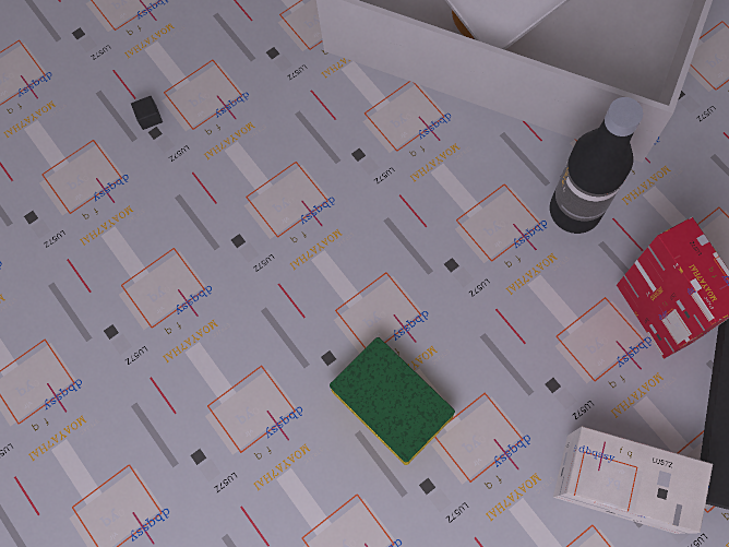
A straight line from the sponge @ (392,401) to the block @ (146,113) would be 442 millimeters long.
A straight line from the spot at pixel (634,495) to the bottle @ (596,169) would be 310 millimeters long.
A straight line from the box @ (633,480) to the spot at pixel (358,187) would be 437 millimeters long.
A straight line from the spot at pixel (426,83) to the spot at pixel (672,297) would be 389 millimeters long.
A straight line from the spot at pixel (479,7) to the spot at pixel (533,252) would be 281 millimeters long.
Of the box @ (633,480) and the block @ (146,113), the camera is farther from the block.
